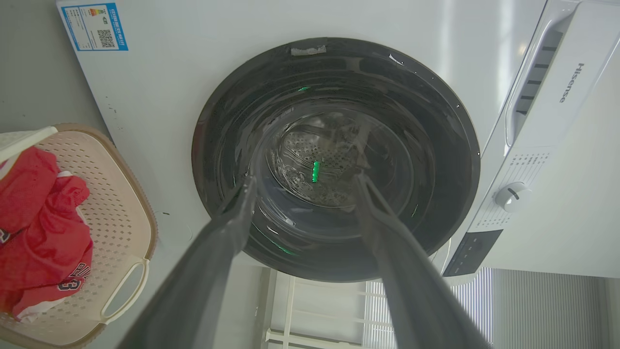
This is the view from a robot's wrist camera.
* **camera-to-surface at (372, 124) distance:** 425 millimeters.
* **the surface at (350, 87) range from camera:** 356 millimeters.
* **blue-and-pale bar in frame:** NO.
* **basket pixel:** (114, 193)
